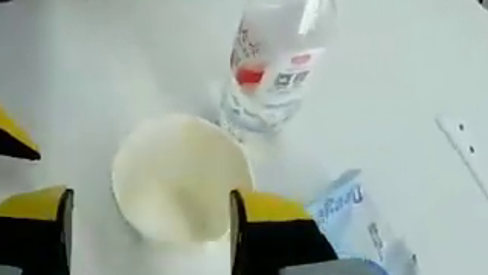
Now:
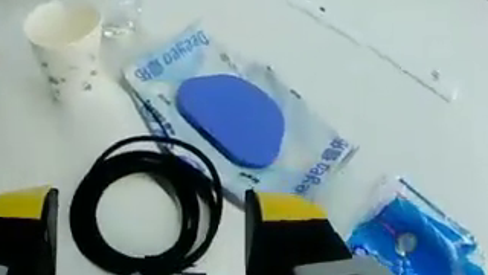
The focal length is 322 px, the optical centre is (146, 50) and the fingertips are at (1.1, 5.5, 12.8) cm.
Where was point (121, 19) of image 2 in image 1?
[260, 126]
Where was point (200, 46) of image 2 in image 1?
[351, 205]
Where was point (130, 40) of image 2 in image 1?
[262, 154]
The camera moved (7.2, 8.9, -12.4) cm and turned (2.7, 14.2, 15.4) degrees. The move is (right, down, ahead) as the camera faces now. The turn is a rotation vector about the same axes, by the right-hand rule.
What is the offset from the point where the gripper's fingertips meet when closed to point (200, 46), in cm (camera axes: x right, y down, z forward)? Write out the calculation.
In image 1: (351, 205)
Lens distortion: too large to triangulate
Estimated depth ~ 33.5 cm
Right of the camera = (x - centre x) * depth / focal length = (200 - 146) * 33.5 / 322 = 5.6 cm
Down from the camera = (y - centre y) * depth / focal length = (46 - 50) * 33.5 / 322 = -0.4 cm
From the fingertips = (right, down, depth) - fingertips = (5.6, -0.4, 33.5) - (1.1, 5.5, 12.8) = (4.5, -5.9, 20.7) cm
If I closed now, would that point be between the fingertips? no
